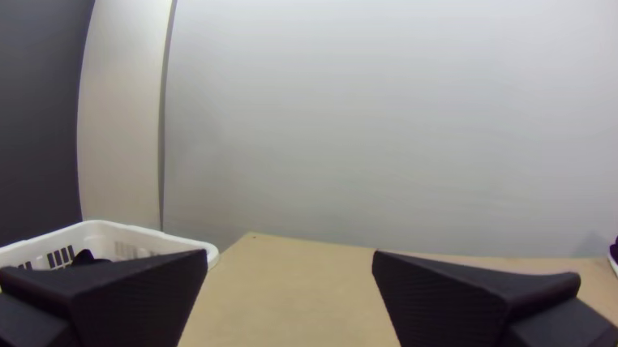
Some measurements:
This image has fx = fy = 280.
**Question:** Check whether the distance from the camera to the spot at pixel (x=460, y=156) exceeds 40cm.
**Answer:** Yep.

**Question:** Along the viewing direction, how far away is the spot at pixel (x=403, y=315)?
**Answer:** Roughly 8.2cm.

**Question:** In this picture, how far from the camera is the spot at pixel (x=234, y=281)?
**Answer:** Roughly 32.6cm.

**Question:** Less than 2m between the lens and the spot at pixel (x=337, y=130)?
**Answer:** Yep.

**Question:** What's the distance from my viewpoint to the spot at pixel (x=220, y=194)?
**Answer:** Roughly 74.5cm.

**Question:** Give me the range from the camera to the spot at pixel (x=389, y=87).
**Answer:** Roughly 61.6cm.

